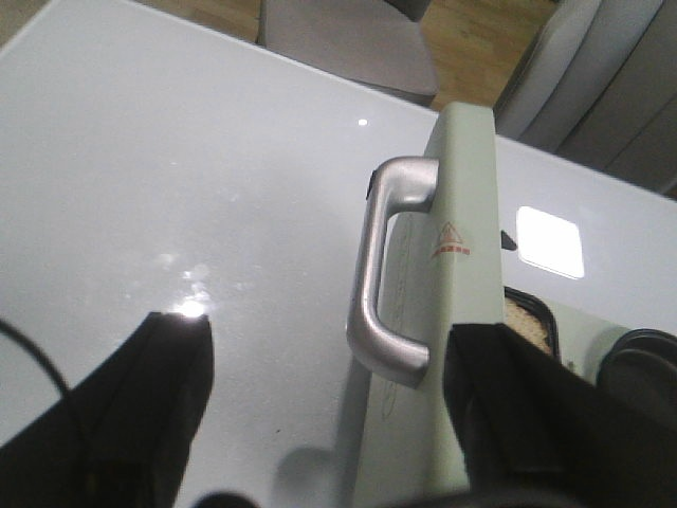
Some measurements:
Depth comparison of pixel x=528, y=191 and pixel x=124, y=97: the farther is pixel x=528, y=191.
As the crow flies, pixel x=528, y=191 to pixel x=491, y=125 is 40.5 cm.
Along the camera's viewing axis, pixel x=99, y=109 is 55.1 cm out.
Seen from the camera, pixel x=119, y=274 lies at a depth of 45.4 cm.
